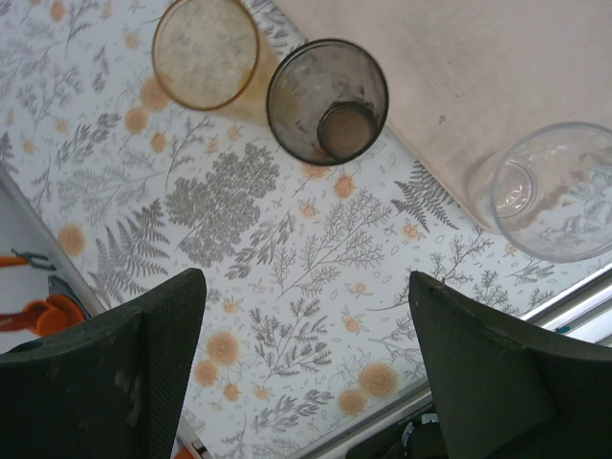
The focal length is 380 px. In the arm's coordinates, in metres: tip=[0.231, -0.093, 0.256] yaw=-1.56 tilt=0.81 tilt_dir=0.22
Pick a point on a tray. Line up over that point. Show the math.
Tray: pixel (483, 72)
Spot straight below the gripper: (360, 229)
Offset right in the image ≈ 0.114 m
Offset up in the image ≈ 0.149 m
Image right, in the arm's axes = (cos(yaw), sin(yaw)) = (cos(-1.56), sin(-1.56)) = (0.011, -1.000)
Image up, in the arm's axes = (-sin(yaw), cos(yaw)) = (1.000, 0.011)
Move = offset right * image right + offset up * image up = 0.114 * (0.011, -1.000) + 0.149 * (1.000, 0.011) = (0.150, -0.112) m
Target = tip + move = (0.231, -0.093) + (0.150, -0.112) = (0.381, -0.205) m
Length of the move = sqrt(0.150^2 + (-0.112)^2) = 0.187 m
Already lined up (within 0.02 m)? 0.187 >= 0.02, so no
